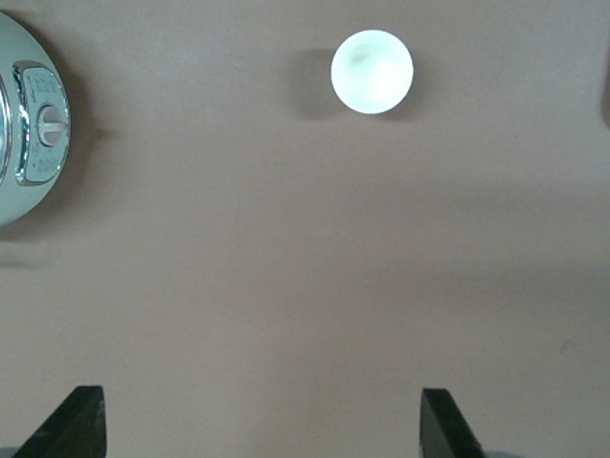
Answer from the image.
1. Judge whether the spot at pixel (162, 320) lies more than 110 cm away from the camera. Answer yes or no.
No.
